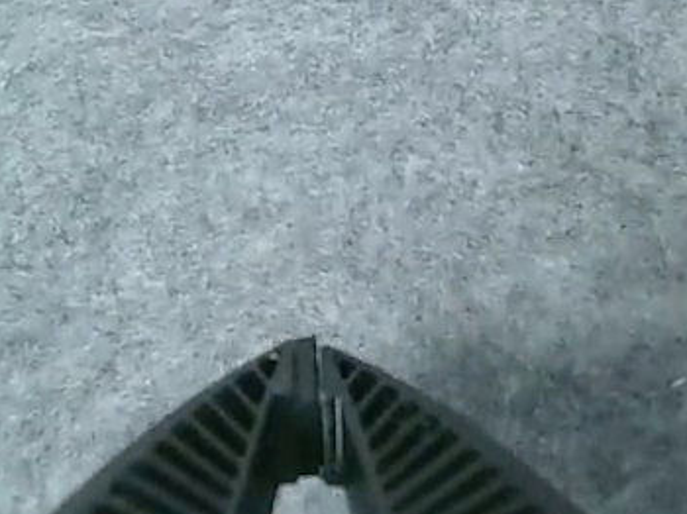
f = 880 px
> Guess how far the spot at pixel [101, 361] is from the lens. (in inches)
7.8in.
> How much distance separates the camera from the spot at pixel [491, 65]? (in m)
0.218m.
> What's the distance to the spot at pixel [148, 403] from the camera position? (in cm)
19.1cm.
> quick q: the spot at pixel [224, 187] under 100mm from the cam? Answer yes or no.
No.
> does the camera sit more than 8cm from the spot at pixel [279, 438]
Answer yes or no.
Yes.
